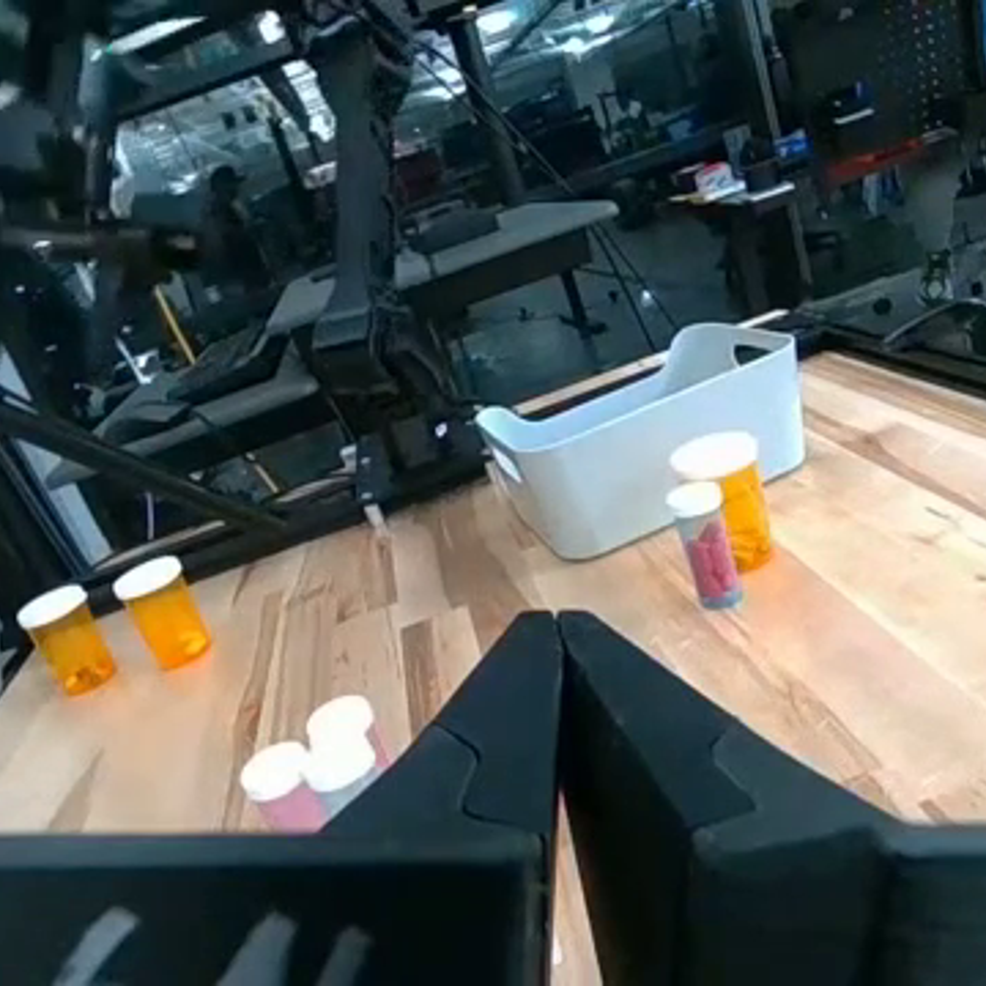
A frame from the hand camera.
Would the small cap at <721, 453> have to shift to the right or to the left to be centred horizontally in the shot? Return JSON.
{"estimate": "left"}
Keeping the white rectangular plastic bin at <582, 461> still, would the gripper need to go left to be in line with it? Return JSON.
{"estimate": false}
If the camera-carrying gripper advances 0.6 meters, do the fingertips travel past the point even with the small cap at <721, 453>? Return JSON.
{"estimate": true}
Advancing 0.2 meters: do the gripper fingertips pass the white rectangular plastic bin at <582, 461>? Return JSON.
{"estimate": false}
